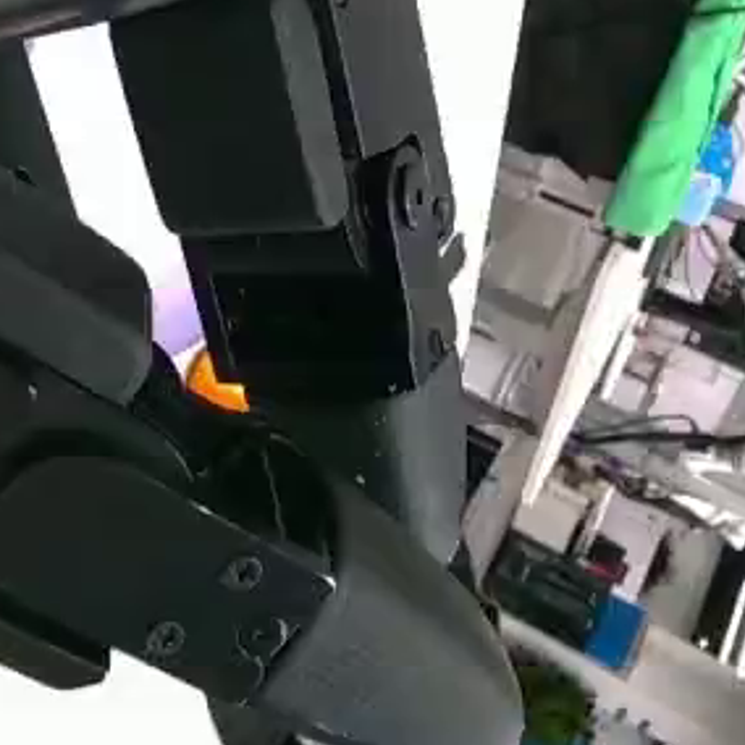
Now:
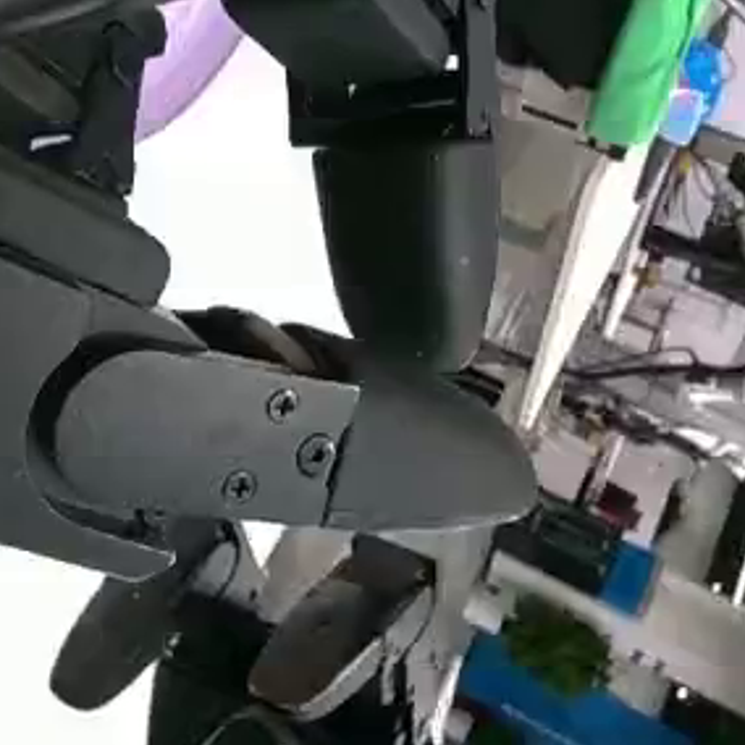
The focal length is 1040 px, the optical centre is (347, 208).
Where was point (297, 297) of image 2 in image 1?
hidden
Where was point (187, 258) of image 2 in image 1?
hidden
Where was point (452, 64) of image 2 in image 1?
moved
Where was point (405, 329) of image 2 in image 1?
moved
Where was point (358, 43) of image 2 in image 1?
moved
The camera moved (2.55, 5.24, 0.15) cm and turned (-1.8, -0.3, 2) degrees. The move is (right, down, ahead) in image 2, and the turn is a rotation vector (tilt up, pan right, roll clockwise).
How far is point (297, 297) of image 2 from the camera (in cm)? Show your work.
Same point in image 1: hidden, so can't triangulate
Depth ≈ 59.3 cm
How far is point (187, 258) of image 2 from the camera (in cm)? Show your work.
Same point in image 1: hidden, so can't triangulate
Depth ≈ 46.4 cm
